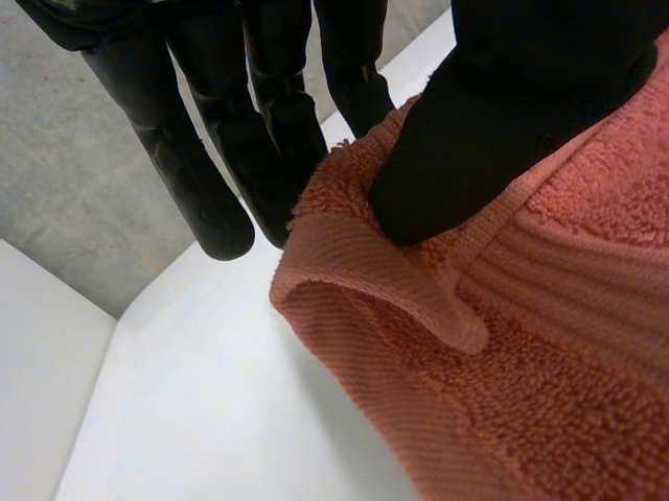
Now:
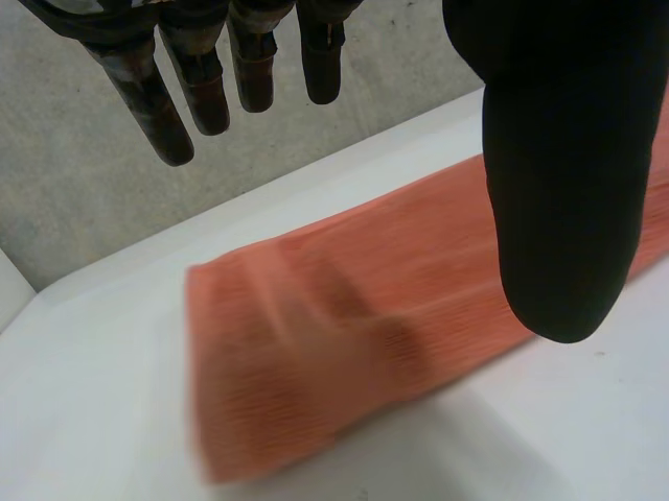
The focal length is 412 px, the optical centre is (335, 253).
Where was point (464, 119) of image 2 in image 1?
out of view
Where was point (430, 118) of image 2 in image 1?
out of view
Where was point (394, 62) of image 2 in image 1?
out of view
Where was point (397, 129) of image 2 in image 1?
out of view
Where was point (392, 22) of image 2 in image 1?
out of view
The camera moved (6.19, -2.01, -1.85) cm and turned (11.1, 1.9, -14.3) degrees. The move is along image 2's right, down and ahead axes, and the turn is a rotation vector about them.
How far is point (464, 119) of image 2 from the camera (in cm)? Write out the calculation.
Match in image 1: out of view, so can't triangulate
Depth by eye ≈ 59.7 cm
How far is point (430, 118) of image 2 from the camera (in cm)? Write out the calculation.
Match in image 1: out of view, so can't triangulate
Depth by eye ≈ 65.8 cm
